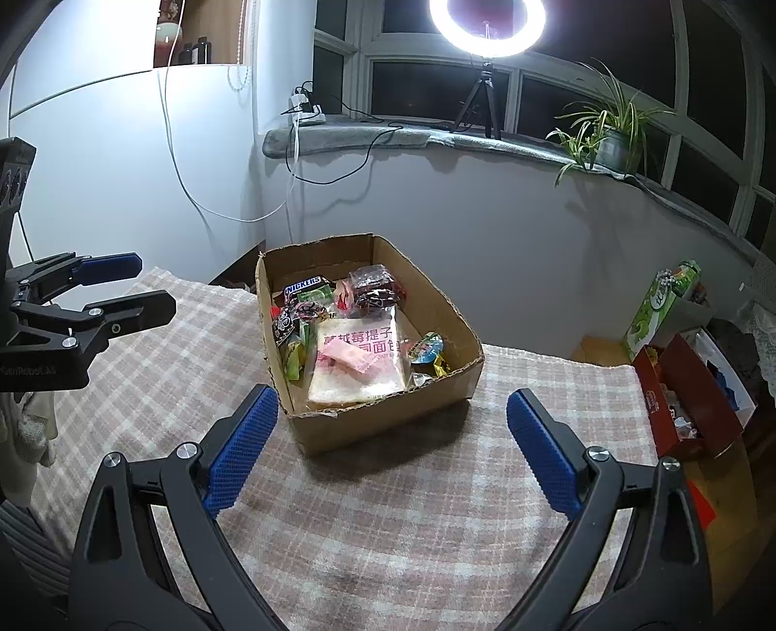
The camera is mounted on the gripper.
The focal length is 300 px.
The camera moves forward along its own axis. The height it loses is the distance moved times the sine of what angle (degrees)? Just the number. 39
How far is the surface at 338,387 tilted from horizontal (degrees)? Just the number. 4
